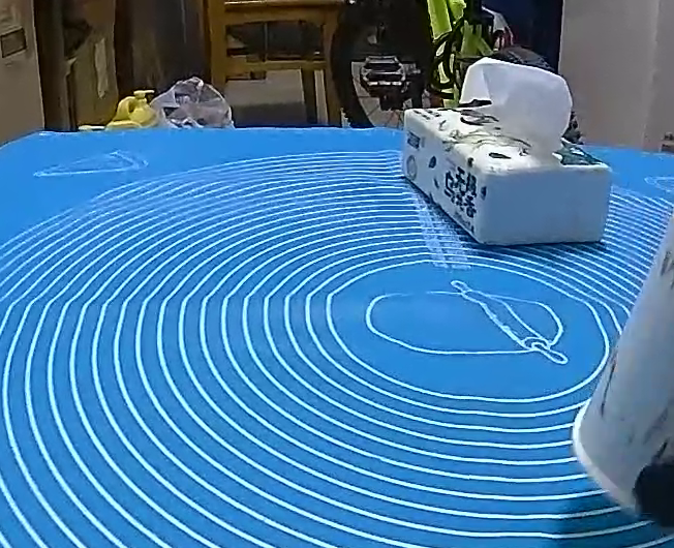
Query: Point to the blue mat.
Result: 222,384
Query: distance camera the tissue box
Result: ~16.2 inches
